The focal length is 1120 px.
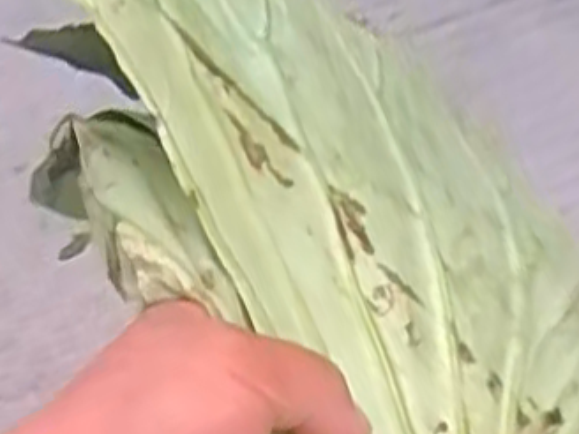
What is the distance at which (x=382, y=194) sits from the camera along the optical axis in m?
0.376

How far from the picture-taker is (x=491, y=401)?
1.122ft

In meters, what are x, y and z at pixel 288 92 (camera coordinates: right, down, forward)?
(-0.001, -0.041, 0.384)

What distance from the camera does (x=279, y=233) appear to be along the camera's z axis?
33.9 centimetres

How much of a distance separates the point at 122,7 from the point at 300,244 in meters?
0.091

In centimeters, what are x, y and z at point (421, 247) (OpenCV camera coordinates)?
(4.1, 1.0, 36.6)

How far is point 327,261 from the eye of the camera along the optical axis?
0.343 metres

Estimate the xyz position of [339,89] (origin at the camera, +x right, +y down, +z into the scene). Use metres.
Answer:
(0.017, -0.044, 0.407)

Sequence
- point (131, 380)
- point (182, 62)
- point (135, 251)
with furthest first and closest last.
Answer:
point (182, 62), point (135, 251), point (131, 380)

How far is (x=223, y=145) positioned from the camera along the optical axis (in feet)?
1.133

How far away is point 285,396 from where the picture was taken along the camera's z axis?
0.278m

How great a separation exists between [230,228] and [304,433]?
6.4 cm

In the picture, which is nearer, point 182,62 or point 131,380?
point 131,380

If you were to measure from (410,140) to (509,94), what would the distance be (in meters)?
0.664

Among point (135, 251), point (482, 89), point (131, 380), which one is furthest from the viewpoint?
point (482, 89)

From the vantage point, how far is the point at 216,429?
0.263 metres

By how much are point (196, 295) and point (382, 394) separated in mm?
61

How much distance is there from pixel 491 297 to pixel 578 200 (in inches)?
24.98

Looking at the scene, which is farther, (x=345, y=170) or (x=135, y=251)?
(x=345, y=170)

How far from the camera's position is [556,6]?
3.931 ft

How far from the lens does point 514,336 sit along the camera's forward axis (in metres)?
0.367

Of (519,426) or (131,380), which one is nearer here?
(131,380)

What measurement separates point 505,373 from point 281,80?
121 millimetres
